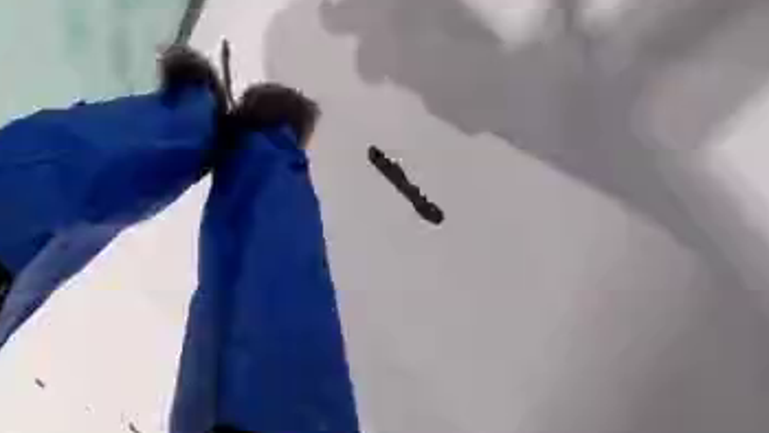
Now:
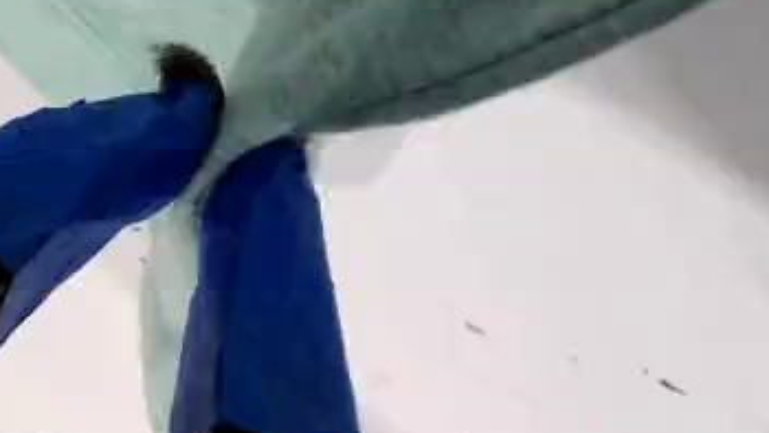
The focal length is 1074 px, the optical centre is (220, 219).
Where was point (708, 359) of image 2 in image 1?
[133, 388]
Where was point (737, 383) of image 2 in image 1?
[150, 411]
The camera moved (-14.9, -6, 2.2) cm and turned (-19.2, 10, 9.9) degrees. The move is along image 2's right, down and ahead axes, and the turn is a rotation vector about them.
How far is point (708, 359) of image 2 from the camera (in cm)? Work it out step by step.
Same point in image 1: (133, 388)
Lens distortion: small
Corrected for the turn = (133, 388) rotated by (19.2, -10, -9.9) degrees = (-62, 55)
Shift in x = -62 - 708 = -770 px
Pixels from centre = -62 - 220 = -282 px
Depth = (focal length * move right - pixels from centre * move ahead) / shift = (1074 * (-14.9) - (-282) * 2.2) / (-770) = (-16002.6 - (-620.4)) / (-770) = -15382.2 / (-770) = 20.0 cm
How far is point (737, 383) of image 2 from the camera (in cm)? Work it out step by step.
Same point in image 1: (150, 411)
Lens distortion: small
Corrected for the turn = (150, 411) rotated by (19.2, -10, -9.9) degrees = (-39, 75)
Shift in x = -39 - 737 = -776 px
Pixels from centre = -39 - 220 = -259 px
Depth = (focal length * move right - pixels from centre * move ahead) / shift = (1074 * (-14.9) - (-259) * 2.2) / (-776) = (-16002.6 - (-569.8)) / (-776) = -15432.8 / (-776) = 19.9 cm
